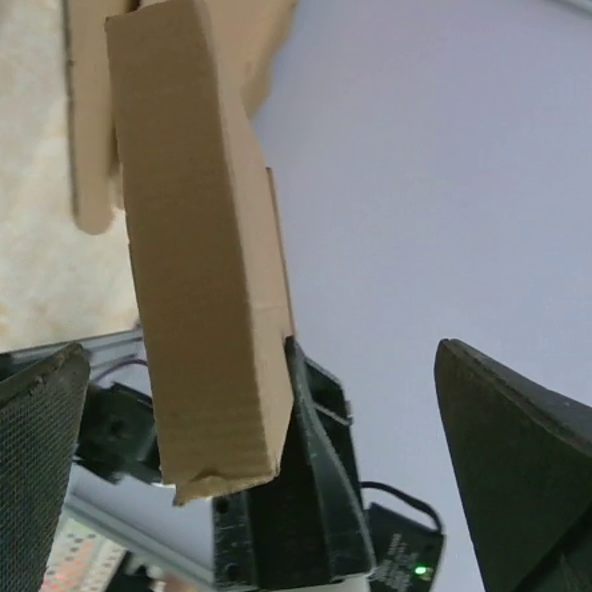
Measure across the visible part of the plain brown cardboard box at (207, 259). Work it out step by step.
Real size ~ 13.1 cm
Edges: (169, 0), (241, 488)
Apparent size = sqrt((241 - 169)**2 + (488 - 0)**2) = 493 px
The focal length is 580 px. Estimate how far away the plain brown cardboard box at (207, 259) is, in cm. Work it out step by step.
Distance = focal length * real size / apparent size = 580 * 13.1 / 493 = 15.4 cm
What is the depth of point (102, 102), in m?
0.46
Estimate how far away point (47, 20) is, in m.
0.36
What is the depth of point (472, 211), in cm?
84.8
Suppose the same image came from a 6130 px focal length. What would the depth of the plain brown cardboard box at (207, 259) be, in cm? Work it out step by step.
Distance = focal length * real size / apparent size = 6130 * 13.1 / 493 = 162.9 cm
